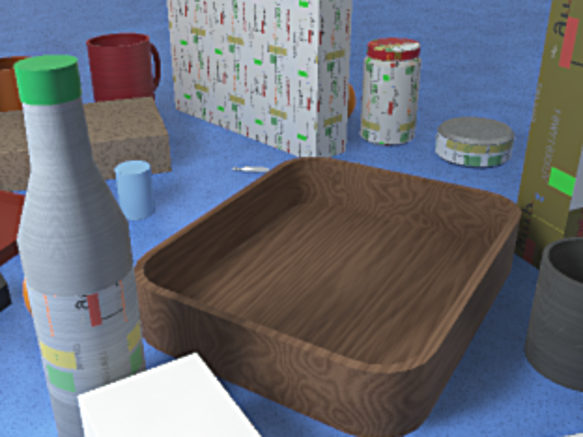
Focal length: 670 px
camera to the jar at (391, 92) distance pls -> About 79.6 centimetres.
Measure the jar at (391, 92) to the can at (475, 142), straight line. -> About 11.4 centimetres apart.
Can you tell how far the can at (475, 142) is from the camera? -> I'd estimate 75.8 centimetres.
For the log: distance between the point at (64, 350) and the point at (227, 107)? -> That's roughly 56.6 centimetres.
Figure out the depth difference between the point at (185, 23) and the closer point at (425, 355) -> Around 48.0 centimetres deeper.
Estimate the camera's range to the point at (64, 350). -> The point at (64, 350) sits about 35.6 centimetres away.
